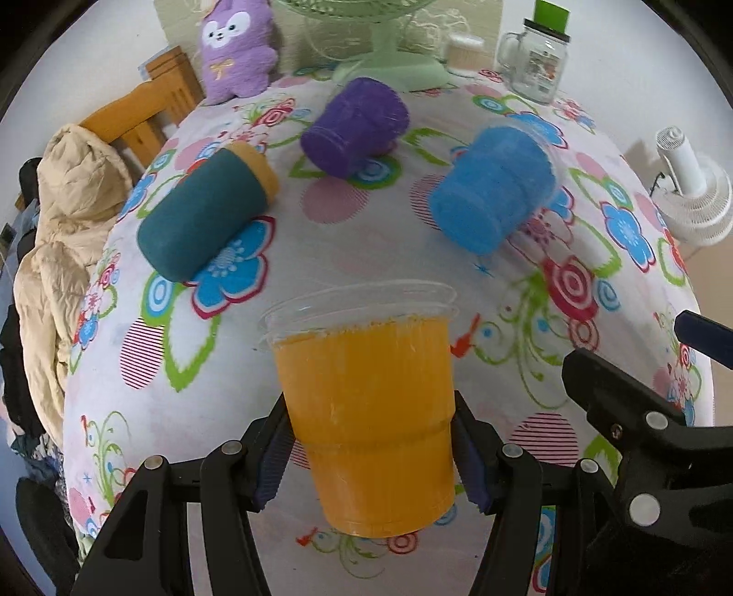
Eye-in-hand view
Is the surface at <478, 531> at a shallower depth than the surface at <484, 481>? No.
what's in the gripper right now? A clear cup with orange contents
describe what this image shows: A black gripper holds a cup over a table with a colorful floral cloth, with blue, purple and teal cup-like objects lying on their sides, and a purple plush toy, a green stand and a jar with a green lid toward the back.
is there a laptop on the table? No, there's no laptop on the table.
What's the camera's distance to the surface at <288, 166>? Approximately 224 mm.
